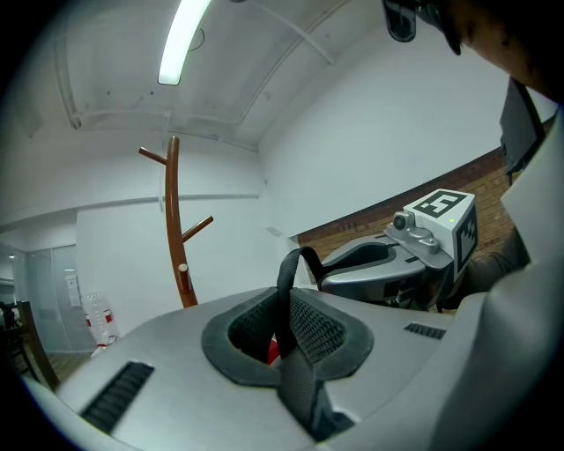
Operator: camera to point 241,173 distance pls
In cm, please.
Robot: Looks like 178.2 cm.
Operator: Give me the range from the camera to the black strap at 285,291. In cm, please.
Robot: The black strap at 285,291 sits about 10.1 cm away.
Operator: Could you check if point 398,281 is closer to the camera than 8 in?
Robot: yes
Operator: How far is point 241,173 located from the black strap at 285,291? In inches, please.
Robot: My estimate is 76.2 in.
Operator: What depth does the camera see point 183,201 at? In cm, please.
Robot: The depth is 123.1 cm.
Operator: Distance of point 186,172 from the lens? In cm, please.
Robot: Looks like 130.2 cm.
